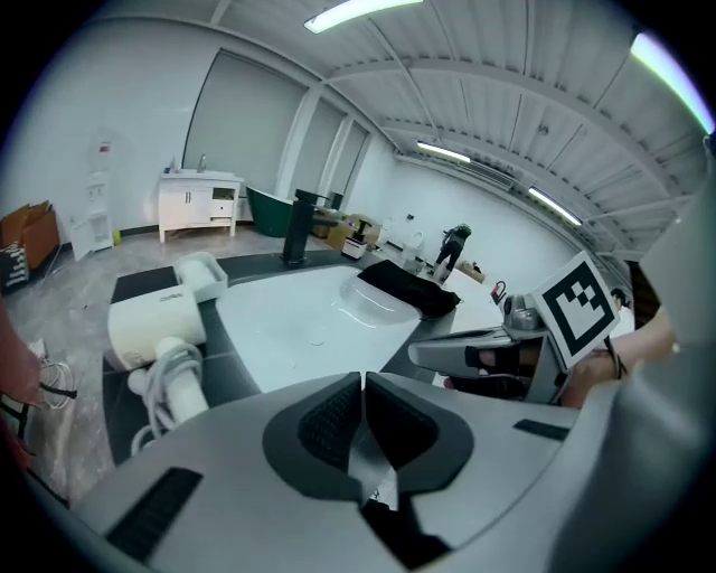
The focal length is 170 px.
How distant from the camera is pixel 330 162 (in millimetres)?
3002

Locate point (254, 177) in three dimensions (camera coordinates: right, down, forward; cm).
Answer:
(-174.4, -183.4, 219.6)

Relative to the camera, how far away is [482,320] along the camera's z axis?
4.838 ft

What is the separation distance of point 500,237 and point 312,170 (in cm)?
452.8

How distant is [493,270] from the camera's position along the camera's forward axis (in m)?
3.59

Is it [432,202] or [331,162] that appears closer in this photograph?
[331,162]

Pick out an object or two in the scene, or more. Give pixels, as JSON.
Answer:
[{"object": "black bag", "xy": [408, 284]}]

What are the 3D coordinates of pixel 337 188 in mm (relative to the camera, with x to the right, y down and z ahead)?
(-580, -2439, 3711)

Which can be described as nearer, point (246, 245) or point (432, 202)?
point (246, 245)

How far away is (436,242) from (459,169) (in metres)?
1.93

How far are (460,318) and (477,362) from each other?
1759 millimetres

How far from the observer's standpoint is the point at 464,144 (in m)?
2.22

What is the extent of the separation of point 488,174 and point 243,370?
4655mm

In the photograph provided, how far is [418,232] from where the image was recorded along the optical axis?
4.42m

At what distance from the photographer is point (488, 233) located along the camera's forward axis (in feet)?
11.49

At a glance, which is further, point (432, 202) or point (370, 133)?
point (432, 202)

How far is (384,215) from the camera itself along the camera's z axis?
492.2cm

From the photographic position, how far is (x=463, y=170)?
10.203ft
